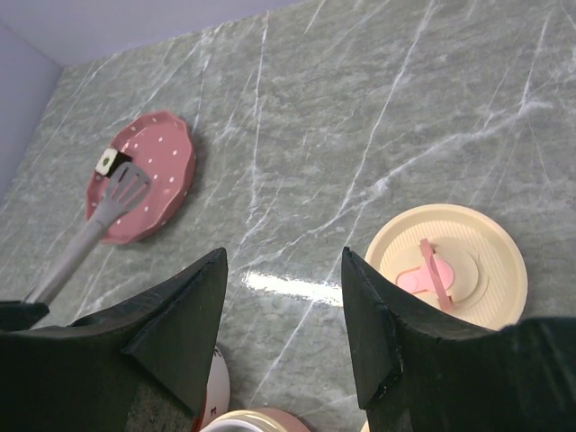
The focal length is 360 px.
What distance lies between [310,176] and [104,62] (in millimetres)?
559

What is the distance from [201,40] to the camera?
553 millimetres

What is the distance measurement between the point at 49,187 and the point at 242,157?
16.22 inches

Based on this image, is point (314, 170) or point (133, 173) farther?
point (133, 173)

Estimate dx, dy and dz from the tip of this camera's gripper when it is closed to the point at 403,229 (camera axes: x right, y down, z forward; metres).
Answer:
(0.095, -0.006, 0.143)

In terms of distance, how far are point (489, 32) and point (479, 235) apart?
20.6 cm

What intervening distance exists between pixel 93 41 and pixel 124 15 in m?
0.134

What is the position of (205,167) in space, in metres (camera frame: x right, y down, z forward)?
(-0.113, -0.058, 0.447)

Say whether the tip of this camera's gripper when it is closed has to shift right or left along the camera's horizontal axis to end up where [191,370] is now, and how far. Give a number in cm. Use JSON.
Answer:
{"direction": "left", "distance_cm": 2.4}

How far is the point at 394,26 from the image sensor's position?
1.271 feet

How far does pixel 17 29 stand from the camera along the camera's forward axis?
697mm

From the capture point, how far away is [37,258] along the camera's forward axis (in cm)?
55.3

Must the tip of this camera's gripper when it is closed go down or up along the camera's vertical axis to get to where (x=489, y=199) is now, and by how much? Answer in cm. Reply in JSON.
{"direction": "up", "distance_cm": 3.0}

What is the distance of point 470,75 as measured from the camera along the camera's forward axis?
12.90 inches

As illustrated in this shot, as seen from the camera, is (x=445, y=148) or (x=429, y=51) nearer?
(x=445, y=148)

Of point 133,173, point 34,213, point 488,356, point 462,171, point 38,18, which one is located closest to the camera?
point 488,356

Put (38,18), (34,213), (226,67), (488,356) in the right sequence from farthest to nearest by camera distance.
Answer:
(38,18) → (34,213) → (226,67) → (488,356)

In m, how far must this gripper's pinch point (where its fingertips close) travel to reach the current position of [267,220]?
0.228

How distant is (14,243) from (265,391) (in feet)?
1.807

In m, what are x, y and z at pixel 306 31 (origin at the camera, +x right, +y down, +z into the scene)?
(0.015, -0.233, 0.449)

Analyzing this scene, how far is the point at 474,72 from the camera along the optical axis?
32.6cm

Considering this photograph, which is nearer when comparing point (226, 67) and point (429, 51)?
point (429, 51)

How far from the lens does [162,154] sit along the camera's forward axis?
1.578 ft

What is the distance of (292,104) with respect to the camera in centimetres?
41.6

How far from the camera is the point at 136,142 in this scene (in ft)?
1.699

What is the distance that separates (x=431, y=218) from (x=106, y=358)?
0.879ft

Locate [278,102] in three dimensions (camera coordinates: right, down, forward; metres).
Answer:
(-0.020, -0.136, 0.429)
